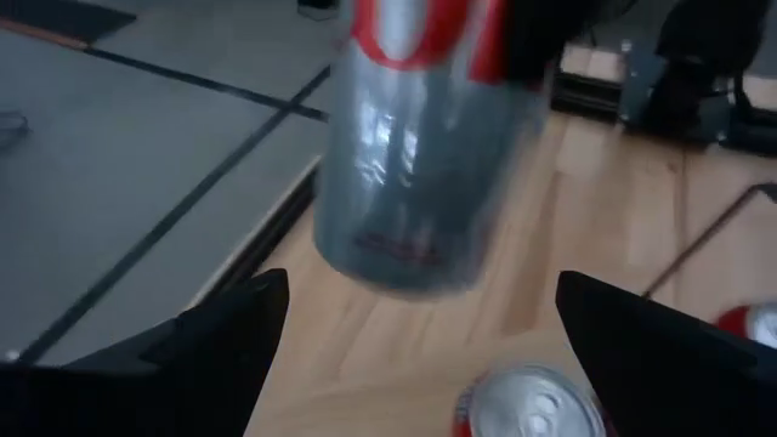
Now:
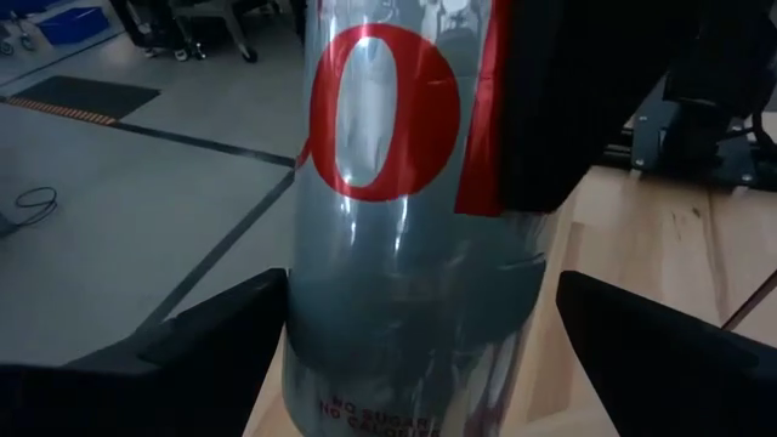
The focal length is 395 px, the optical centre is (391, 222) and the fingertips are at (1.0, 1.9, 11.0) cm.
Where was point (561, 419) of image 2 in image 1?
[529, 337]
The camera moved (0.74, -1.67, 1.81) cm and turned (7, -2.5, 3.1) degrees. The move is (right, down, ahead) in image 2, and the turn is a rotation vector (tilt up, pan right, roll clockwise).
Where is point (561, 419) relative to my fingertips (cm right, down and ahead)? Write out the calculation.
In image 1: (529, 337)
Lens distortion: small
Corrected for the turn = (529, 337) rotated by (-7, 2.5, -3.1) degrees = (563, 385)
Disparity in y = 385 − 419 = -34 px
Pixels from centre = 385 − 222 = 163 px
Depth = (focal length × move down − pixels from centre × move ahead) / disparity = (395 × (-1.67) − 163 × 1.81) / (-34) = (-659.65 − 295.03) / (-34) = -954.68 / (-34) = 28.1 cm
Right of the camera ≈ 12.3 cm
Down from the camera ≈ 14.2 cm
From the fingertips = (right, down, depth) − fingertips = (12.3, 14.2, 28.1) − (1.0, 1.9, 11.0) = (11.3, 12.3, 17.1) cm
Would closing now pinch that exact spot? no
